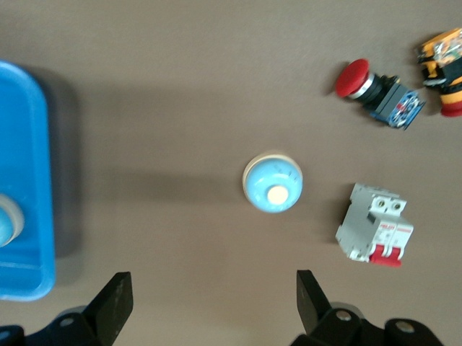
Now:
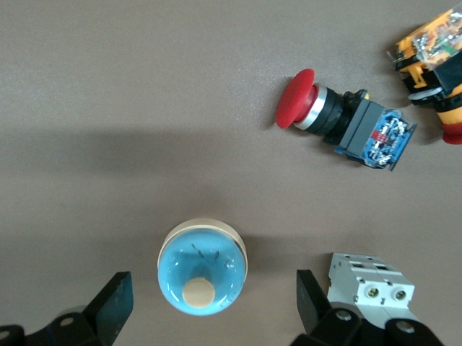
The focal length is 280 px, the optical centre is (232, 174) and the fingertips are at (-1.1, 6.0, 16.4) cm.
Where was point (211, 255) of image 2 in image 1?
[286, 173]
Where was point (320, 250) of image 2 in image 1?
[347, 180]
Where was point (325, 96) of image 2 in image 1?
[372, 79]
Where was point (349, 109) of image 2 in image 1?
[385, 88]
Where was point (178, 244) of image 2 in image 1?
[265, 165]
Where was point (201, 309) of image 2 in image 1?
[277, 206]
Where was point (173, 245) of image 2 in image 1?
[261, 166]
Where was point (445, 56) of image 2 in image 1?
[451, 59]
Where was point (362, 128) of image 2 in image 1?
[391, 101]
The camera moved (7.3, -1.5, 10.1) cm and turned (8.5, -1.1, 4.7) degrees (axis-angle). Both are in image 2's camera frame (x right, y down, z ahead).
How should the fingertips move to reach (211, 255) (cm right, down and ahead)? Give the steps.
In image 1: (286, 173)
Lens distortion: small
Corrected for the turn = (286, 173) rotated by (-8.5, 1.1, -4.7) degrees = (294, 210)
Disparity in x = 294 - 211 = 83 px
Pixels from centre = 294 - 232 = 62 px
Depth = (focal length * move right - pixels from centre * move ahead) / disparity = (280 * 7.3 - 62 * 10.1) / 83 = (2044 - 626.2) / 83 = 1417.8 / 83 = 17.1 cm
Right of the camera = (x - centre x) * depth / focal length = (211 - 232) * 17.1 / 280 = -1.3 cm
Down from the camera = (y - centre y) * depth / focal length = (255 - 174) * 17.1 / 280 = 4.9 cm
Offset = (right, down, depth) - fingertips = (-1.3, 4.9, 17.1) - (-1.1, 6.0, 16.4) = (-0.2, -1.1, 0.7) cm
Is that point where the fingertips would close? maybe
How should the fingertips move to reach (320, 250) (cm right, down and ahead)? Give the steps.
In image 1: (347, 180)
Lens distortion: small
Corrected for the turn = (347, 180) rotated by (-8.5, 1.1, -4.7) degrees = (357, 212)
Disparity in y = 212 - 250 = -38 px
Pixels from centre = 212 - 174 = 38 px
Depth = (focal length * move down - pixels from centre * move ahead) / disparity = (280 * (-1.5) - 38 * 10.1) / (-38) = (-420 - 383.8) / (-38) = -803.8 / (-38) = 21.2 cm
Right of the camera = (x - centre x) * depth / focal length = (320 - 232) * 21.2 / 280 = 6.7 cm
Down from the camera = (y - centre y) * depth / focal length = (250 - 174) * 21.2 / 280 = 5.8 cm
Offset = (right, down, depth) - fingertips = (6.7, 5.8, 21.2) - (-1.1, 6.0, 16.4) = (7.8, -0.2, 4.8) cm
Is that point where the fingertips would close? no
